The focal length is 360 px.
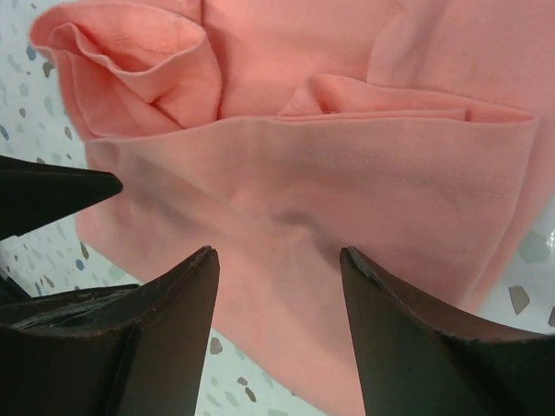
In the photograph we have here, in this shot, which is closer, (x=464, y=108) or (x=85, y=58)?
(x=464, y=108)

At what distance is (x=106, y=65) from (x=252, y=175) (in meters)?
0.098

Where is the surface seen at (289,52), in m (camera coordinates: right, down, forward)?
(0.005, -0.071, 0.165)

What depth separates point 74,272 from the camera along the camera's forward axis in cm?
37.6

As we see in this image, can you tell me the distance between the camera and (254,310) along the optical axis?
0.731ft

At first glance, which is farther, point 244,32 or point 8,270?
point 8,270

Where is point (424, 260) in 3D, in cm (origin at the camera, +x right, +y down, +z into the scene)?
(6.1, 2.2, 14.9)

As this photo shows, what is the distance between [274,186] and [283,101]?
41 mm

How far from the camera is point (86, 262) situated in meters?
0.352

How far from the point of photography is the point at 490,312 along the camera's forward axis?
0.157 metres

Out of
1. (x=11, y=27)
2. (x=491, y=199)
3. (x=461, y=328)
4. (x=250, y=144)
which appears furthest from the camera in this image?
(x=11, y=27)

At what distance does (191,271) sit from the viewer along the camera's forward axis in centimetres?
11.0

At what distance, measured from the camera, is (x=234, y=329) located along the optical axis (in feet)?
0.781

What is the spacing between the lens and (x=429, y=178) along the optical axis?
13.5cm

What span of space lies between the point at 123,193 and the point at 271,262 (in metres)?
0.117

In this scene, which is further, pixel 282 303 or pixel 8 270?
pixel 8 270

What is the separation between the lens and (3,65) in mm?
306

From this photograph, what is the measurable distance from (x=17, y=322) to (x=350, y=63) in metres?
0.162

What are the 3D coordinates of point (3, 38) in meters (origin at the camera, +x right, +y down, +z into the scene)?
(-0.220, -0.136, 0.291)

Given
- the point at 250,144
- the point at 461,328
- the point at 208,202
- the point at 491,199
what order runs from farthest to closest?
the point at 208,202, the point at 250,144, the point at 491,199, the point at 461,328

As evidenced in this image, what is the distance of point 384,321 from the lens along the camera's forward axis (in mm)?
87

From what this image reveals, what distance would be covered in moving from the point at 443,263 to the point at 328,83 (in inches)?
3.48

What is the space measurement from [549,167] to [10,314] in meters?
0.202
